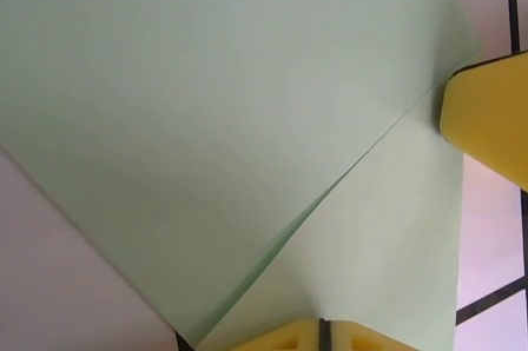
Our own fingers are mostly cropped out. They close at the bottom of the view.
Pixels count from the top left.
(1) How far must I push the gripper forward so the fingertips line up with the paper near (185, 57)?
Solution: 10 mm
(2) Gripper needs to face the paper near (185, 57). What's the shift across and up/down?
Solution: 24 mm left / 55 mm up
